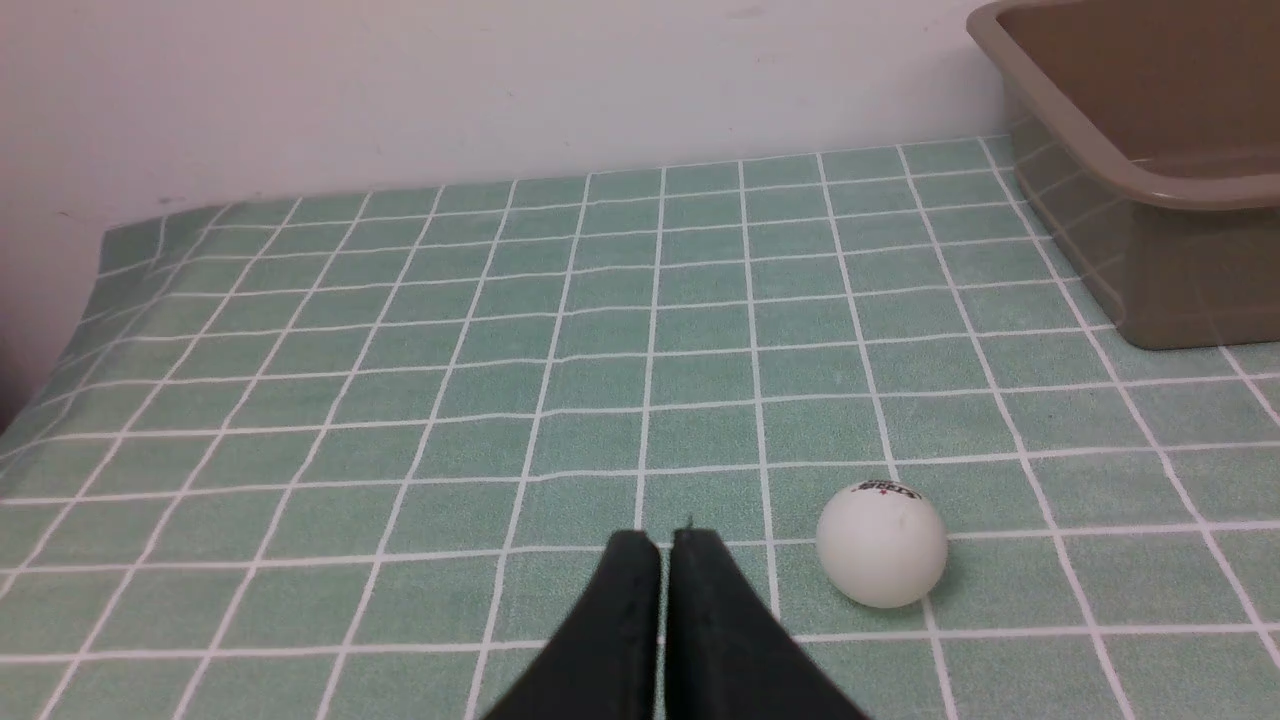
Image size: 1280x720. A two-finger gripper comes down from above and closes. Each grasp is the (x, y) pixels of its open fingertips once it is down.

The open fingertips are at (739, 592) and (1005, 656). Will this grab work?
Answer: No

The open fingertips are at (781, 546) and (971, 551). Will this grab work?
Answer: Yes

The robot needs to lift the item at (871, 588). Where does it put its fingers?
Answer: [[755, 544], [1009, 601]]

